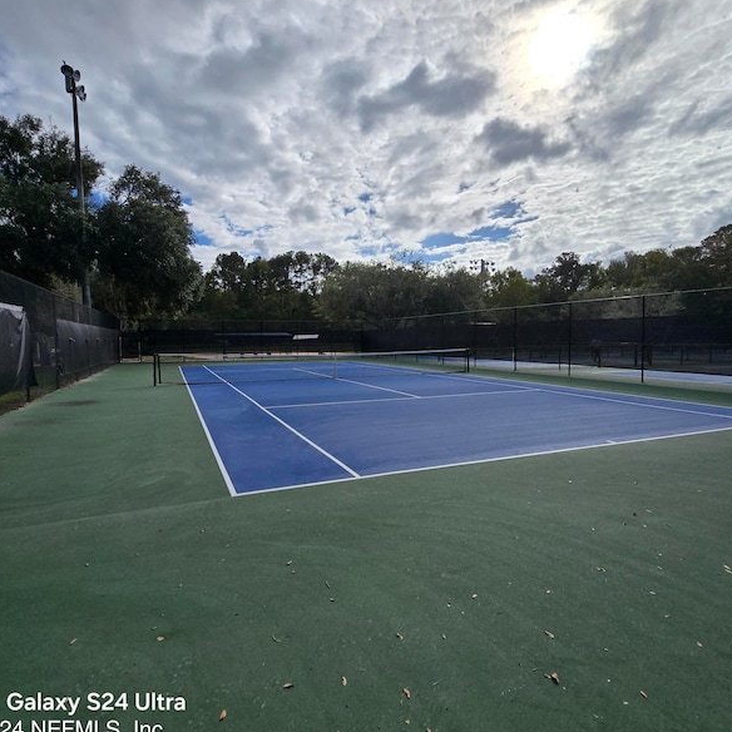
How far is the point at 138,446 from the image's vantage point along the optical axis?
6.47 meters

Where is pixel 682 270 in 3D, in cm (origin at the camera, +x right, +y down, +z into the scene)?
(2507, -760, 3794)

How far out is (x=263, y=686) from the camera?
2.05 metres

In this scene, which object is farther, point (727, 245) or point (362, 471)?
point (727, 245)

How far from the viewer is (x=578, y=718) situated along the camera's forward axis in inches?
74.9

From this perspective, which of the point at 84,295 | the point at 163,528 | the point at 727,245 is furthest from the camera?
the point at 727,245

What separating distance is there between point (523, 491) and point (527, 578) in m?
1.64

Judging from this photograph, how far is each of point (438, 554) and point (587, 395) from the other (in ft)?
31.5

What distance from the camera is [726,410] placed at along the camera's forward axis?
9.30m

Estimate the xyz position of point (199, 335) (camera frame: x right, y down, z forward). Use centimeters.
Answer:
(-1079, -199, 3045)

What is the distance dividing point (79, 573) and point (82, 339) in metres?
14.6

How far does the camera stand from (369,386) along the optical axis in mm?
14021

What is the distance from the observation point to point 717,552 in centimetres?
328

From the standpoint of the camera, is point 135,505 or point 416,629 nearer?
point 416,629

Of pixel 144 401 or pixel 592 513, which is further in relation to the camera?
pixel 144 401

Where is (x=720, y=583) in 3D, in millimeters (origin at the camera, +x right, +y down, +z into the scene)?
(2131, 1311, 2892)

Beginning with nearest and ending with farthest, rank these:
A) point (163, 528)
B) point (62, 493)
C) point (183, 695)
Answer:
1. point (183, 695)
2. point (163, 528)
3. point (62, 493)

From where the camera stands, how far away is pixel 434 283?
37719 millimetres

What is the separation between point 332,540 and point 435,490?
1.41m

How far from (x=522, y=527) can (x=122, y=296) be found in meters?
34.5

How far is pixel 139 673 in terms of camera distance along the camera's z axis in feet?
6.92

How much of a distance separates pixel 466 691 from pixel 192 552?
2073 mm

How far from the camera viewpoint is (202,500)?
433 centimetres
